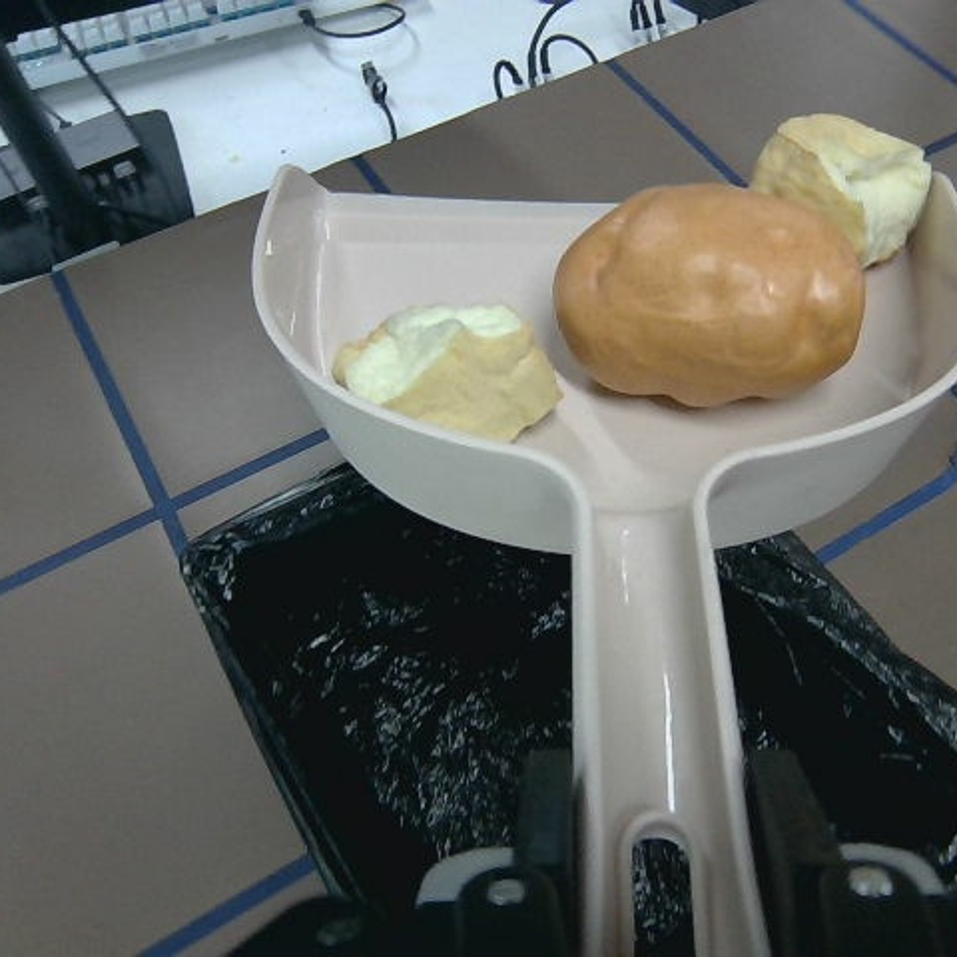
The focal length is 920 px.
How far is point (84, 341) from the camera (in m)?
0.634
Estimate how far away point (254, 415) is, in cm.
60.0
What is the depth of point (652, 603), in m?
0.169
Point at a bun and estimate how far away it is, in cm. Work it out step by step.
Position in the image: (712, 294)
Edges: (555, 295), (864, 295)
Apparent size = 864 - 555 = 309 px
Physical size ≈ 7.6 cm
Depth = focal length × physical size / apparent size = 920 × 7.6 / 309 = 22.6 cm
